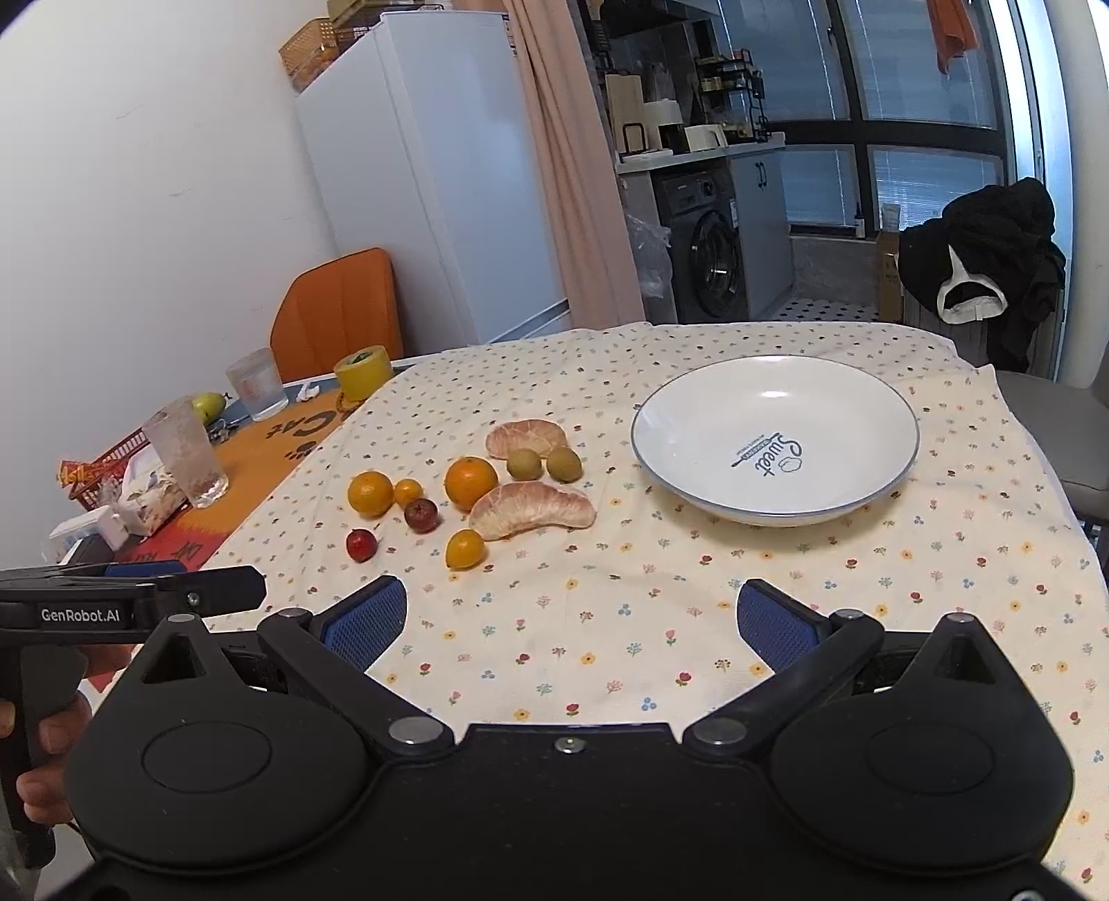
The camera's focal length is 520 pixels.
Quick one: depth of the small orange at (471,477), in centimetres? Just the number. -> 38.2
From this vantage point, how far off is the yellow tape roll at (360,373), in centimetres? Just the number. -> 65.5
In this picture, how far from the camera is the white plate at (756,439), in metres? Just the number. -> 0.379
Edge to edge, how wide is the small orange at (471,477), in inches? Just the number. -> 1.6
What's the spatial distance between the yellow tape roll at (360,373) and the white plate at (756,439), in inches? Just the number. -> 20.4
